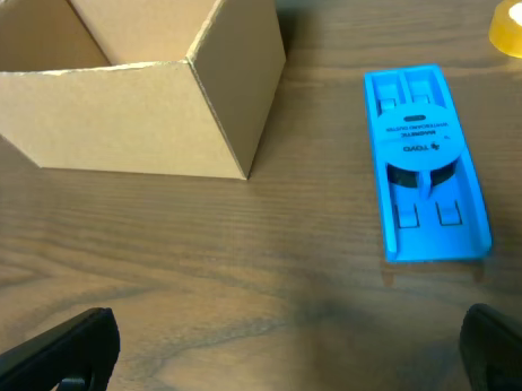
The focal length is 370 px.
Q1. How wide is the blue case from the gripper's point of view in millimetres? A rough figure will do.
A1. 53 mm

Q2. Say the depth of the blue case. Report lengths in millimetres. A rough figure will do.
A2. 204 mm

